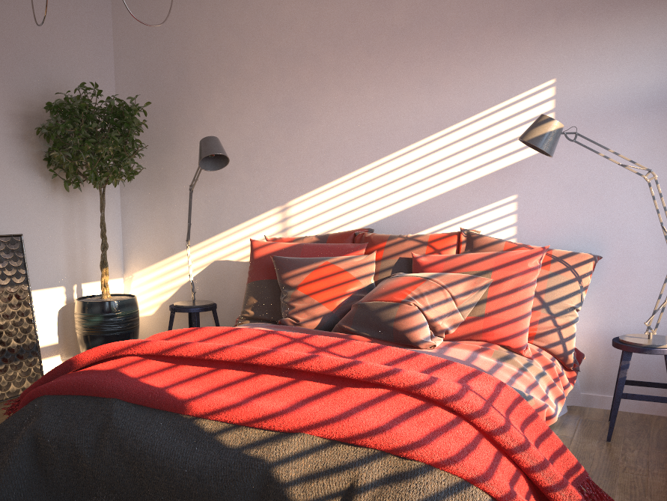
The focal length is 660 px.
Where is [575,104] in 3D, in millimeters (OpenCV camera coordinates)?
(1346, -811, 3767)

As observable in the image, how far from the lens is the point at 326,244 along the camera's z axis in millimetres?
4012

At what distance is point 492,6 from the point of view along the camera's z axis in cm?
393

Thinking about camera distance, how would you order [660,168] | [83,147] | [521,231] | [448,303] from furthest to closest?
[83,147] > [521,231] > [660,168] > [448,303]

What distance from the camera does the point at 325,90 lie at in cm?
443

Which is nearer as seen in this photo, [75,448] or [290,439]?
[290,439]

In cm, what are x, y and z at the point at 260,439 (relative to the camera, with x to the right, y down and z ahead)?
(-24, 62, 213)

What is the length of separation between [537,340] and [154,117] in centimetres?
328

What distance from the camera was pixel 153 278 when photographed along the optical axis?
518cm

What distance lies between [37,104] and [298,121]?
180 centimetres

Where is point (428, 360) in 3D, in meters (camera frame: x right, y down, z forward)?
(0.36, 0.42, 2.50)

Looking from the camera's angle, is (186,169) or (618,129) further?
(186,169)

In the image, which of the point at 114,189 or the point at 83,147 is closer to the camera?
the point at 83,147

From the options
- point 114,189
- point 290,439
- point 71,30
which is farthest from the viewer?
point 114,189

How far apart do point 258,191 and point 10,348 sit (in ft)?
6.28

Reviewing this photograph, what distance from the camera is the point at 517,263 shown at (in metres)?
3.37

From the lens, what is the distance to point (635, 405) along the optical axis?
3.70m

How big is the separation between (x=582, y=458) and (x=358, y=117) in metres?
2.44

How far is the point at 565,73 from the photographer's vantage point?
3779mm

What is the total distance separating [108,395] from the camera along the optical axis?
8.01 ft

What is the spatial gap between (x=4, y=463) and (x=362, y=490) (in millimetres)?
1418

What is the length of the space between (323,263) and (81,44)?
8.72ft

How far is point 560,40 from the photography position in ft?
12.4
